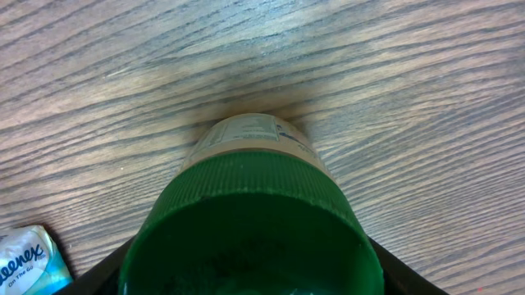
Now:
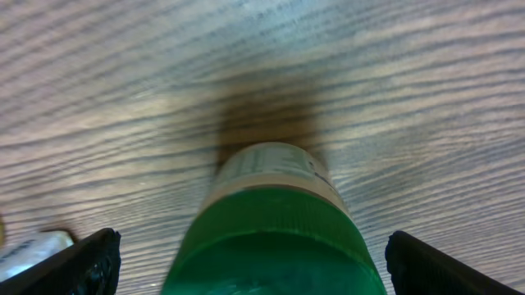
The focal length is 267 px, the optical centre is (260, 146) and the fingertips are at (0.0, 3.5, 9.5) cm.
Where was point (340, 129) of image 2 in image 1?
[322, 98]
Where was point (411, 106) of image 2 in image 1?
[390, 70]
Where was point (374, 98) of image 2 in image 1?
[353, 64]
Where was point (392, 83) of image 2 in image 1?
[370, 48]
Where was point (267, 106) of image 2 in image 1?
[246, 78]
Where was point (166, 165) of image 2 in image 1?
[146, 147]
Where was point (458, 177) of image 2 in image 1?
[441, 141]
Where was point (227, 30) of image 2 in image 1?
[200, 1]
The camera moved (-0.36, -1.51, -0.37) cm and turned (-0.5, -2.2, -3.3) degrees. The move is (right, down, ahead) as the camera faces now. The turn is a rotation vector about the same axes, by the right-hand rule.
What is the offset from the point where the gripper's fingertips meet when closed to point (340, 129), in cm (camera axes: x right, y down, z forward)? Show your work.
Match in image 1: (322, 98)
Lens distortion: small
Corrected for the turn = (322, 98) rotated by (0.5, 2.2, 3.3) degrees = (336, 99)
Disparity in y = 99 − 129 = -30 px
Pixels from centre = 99 − 146 = -47 px
Depth = (focal length × move down − pixels from centre × move ahead) / disparity = (267 × (-1.51) − (-47) × (-0.37)) / (-30) = (-403.17 − 17.39) / (-30) = -420.56 / (-30) = 14.0 cm
Right of the camera = (x − centre x) × depth / focal length = (340 − 260) × 14.0 / 267 = 4.2 cm
Down from the camera = (y − centre y) × depth / focal length = (129 − 146) × 14.0 / 267 = -0.9 cm
From the fingertips = (right, down, depth) − fingertips = (4.2, -0.9, 14.0) − (0.0, 3.5, 9.5) = (4.2, -4.4, 4.5) cm
Would closing now pinch that exact spot? no
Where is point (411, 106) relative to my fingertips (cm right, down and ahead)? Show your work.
Match in image 1: (390, 70)
Lens distortion: small
Corrected for the turn = (390, 70) rotated by (0.5, 2.2, 3.3) degrees = (408, 74)
Disparity in y = 74 − 106 = -32 px
Pixels from centre = 74 − 146 = -72 px
Depth = (focal length × move down − pixels from centre × move ahead) / disparity = (267 × (-1.51) − (-72) × (-0.37)) / (-32) = (-403.17 − 26.64) / (-32) = -429.81 / (-32) = 13.4 cm
Right of the camera = (x − centre x) × depth / focal length = (411 − 260) × 13.4 / 267 = 7.6 cm
Down from the camera = (y − centre y) × depth / focal length = (106 − 146) × 13.4 / 267 = -2.0 cm
From the fingertips = (right, down, depth) − fingertips = (7.6, -2.0, 13.4) − (0.0, 3.5, 9.5) = (7.6, -5.5, 3.9) cm
Would closing now pinch that exact spot? no
